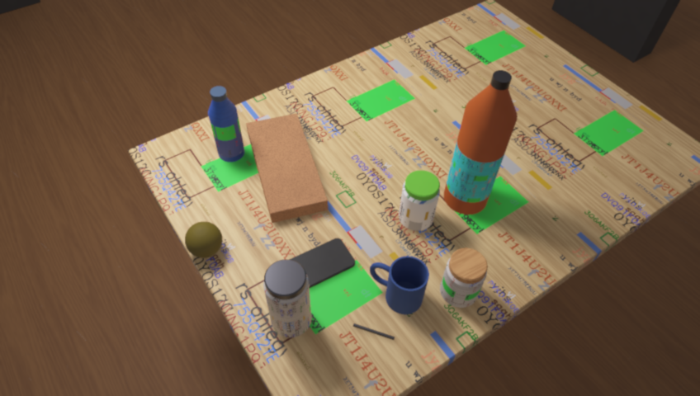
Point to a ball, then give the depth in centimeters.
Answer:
(203, 239), 96.1 centimeters

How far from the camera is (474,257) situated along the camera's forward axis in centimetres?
90.4

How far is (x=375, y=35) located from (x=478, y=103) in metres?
1.742

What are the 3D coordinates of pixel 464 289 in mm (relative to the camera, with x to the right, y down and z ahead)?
(188, 152, 901)

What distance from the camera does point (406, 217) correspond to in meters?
1.028

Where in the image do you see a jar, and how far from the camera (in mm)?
(463, 277), 881 mm

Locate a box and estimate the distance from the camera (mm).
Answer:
(286, 168), 1102 mm

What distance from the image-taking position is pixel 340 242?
102.5 centimetres

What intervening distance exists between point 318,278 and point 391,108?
478 mm

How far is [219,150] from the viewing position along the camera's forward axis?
113.1cm

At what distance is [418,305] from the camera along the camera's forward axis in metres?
0.939

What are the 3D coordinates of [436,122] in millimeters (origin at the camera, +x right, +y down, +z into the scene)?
(195, -171, 1238)

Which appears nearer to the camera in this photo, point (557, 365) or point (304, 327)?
point (304, 327)

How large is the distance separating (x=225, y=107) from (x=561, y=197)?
69.4 centimetres

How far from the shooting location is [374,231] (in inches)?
41.41

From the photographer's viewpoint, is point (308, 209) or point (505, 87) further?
point (308, 209)

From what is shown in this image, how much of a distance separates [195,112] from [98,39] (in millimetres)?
694

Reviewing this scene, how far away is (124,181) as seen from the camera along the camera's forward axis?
1.966m

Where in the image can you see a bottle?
(225, 126)

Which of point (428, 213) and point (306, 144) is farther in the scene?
point (306, 144)

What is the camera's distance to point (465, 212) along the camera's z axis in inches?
42.34
